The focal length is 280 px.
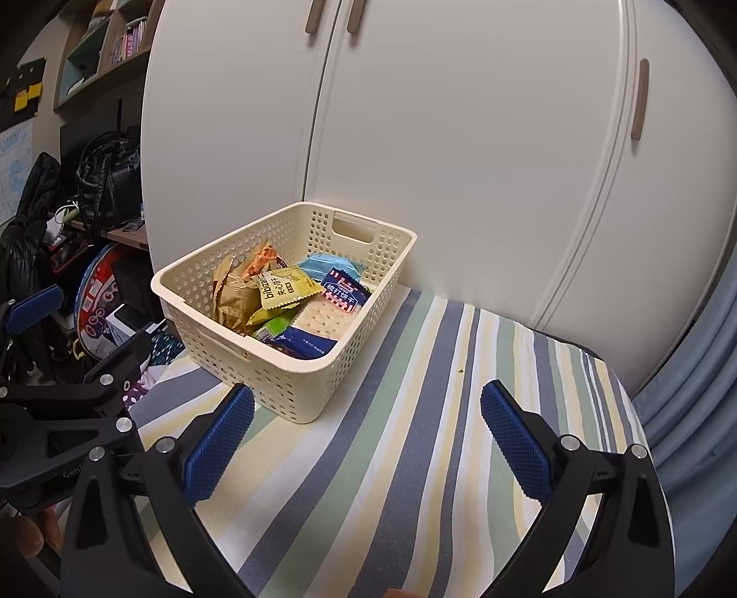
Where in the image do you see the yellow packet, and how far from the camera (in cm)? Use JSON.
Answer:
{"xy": [286, 288], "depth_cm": 24.1}

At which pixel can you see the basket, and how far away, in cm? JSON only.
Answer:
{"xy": [295, 368], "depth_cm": 16.6}

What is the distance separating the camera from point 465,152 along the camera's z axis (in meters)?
0.328

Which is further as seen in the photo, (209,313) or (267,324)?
(209,313)

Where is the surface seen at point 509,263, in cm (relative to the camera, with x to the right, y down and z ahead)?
(21.8, -6.1, 39.9)

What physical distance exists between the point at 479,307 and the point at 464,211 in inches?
6.50

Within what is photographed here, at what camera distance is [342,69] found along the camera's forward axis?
293mm

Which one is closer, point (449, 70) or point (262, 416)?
point (262, 416)

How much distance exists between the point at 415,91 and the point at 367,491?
0.447m

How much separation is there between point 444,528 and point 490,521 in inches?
1.93

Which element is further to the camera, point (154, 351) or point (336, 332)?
point (154, 351)

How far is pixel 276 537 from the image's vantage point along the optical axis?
0.142 metres

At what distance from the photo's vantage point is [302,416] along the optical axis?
0.227 metres

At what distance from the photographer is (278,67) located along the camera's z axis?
29.9cm

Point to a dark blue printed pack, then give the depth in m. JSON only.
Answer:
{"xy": [343, 292], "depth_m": 0.270}

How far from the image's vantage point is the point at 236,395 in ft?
0.301

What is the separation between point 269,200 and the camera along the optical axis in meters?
0.428

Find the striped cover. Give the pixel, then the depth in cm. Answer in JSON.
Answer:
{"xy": [415, 460], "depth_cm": 22.9}

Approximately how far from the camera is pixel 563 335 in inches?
17.19

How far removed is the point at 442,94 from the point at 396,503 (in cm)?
45.5

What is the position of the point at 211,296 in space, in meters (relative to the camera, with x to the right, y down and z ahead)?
(-0.175, -0.008, 0.284)
